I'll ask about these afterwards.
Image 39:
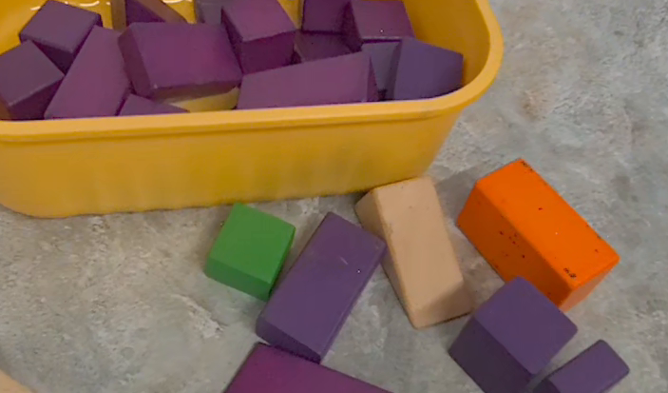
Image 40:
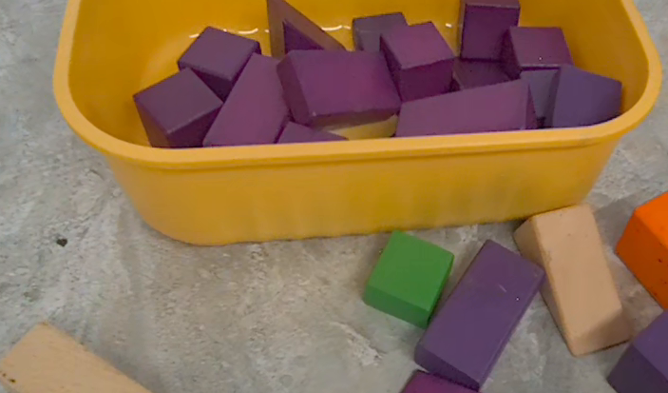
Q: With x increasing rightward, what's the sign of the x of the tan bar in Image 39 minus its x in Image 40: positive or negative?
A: negative
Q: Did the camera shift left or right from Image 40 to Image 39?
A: right
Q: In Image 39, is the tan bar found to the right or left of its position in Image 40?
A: left
